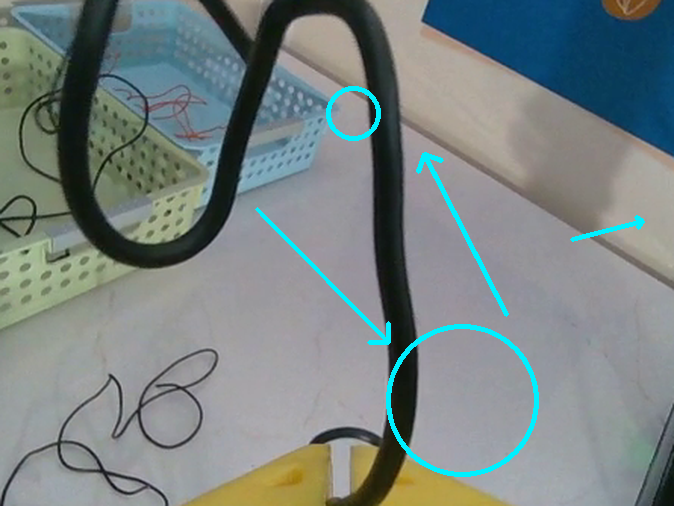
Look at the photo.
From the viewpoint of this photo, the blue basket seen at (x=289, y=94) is 66.8 cm away.
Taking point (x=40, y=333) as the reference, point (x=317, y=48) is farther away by 50.3 cm.
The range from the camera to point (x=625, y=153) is 70.4 cm.
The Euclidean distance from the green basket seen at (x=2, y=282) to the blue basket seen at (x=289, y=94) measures 38.5 cm.
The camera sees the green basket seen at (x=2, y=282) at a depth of 37.8 cm.
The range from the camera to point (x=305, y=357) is 46.8 cm.
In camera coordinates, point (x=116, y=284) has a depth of 47.4 cm.
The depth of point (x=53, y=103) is 58.7 cm.
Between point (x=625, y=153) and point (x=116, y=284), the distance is 58.5 cm.
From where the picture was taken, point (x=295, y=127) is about 59.0 cm away.
